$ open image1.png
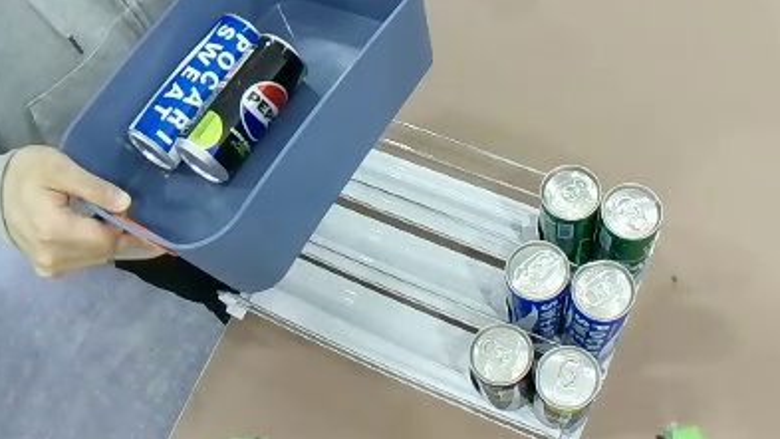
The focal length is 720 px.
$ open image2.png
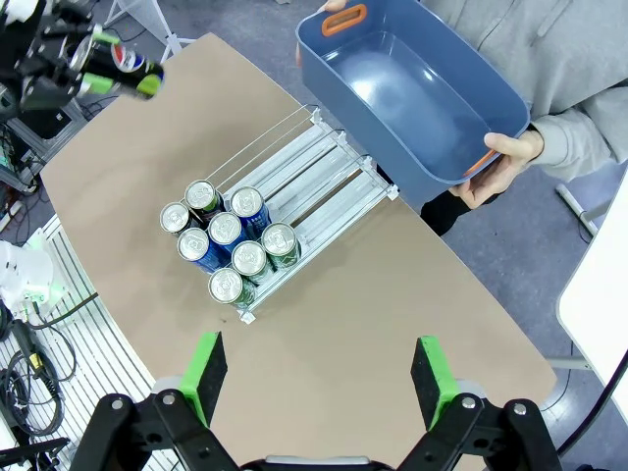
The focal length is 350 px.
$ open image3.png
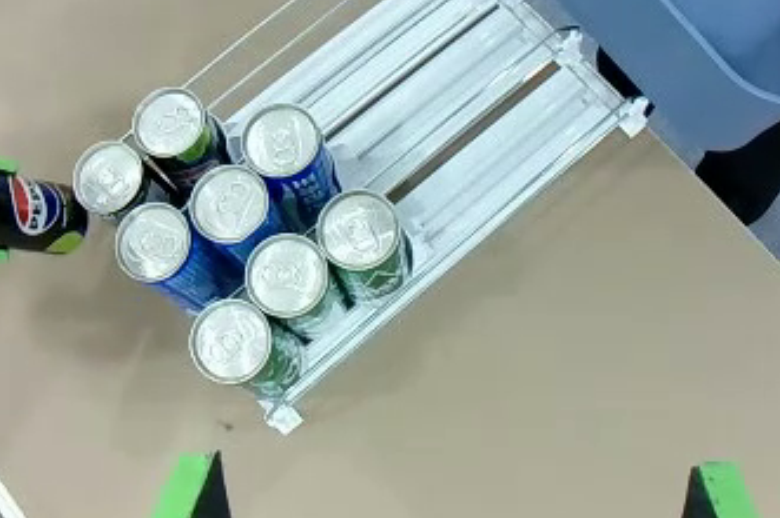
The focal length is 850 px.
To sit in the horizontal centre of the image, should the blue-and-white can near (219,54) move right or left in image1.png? Right
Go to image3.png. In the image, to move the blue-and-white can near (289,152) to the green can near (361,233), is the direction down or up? Down
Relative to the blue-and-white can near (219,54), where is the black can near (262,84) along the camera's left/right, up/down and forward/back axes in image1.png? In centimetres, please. Right: 4.3 cm, down: 2.9 cm, back: 1.5 cm
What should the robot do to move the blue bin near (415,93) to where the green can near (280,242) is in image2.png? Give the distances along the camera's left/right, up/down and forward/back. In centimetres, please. Left: 20.4 cm, down: 22.7 cm, forward: 2.7 cm
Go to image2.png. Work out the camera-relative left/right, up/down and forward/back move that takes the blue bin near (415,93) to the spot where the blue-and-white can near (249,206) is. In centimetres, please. Left: 25.2 cm, down: 17.1 cm, forward: 4.1 cm
